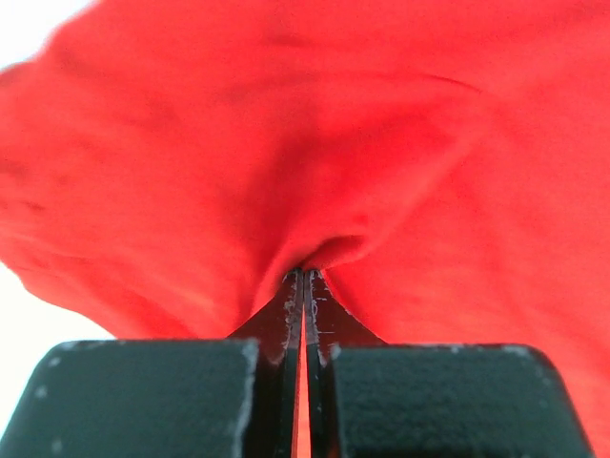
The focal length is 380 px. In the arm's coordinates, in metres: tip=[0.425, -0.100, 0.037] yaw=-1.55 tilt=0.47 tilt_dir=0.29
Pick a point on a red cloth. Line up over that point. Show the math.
Red cloth: at (197, 148)
Spot straight below the gripper: (304, 263)
Offset right in the picture ≈ -0.043 m
Offset up in the picture ≈ 0.046 m
Picture right, in the arm's axes = (cos(yaw), sin(yaw)) = (cos(-1.55), sin(-1.55)) = (0.021, -1.000)
Picture up, in the arm's axes = (-sin(yaw), cos(yaw)) = (1.000, 0.021)
Move = offset right × picture right + offset up × picture up = -0.043 × (0.021, -1.000) + 0.046 × (1.000, 0.021) = (0.045, 0.044) m
Target = tip + move = (0.425, -0.100) + (0.045, 0.044) = (0.470, -0.056) m
Distance to move = √(0.045² + 0.044²) = 0.063 m
Lined up before the move (within 0.02 m)? 0.063 ≥ 0.02, so no
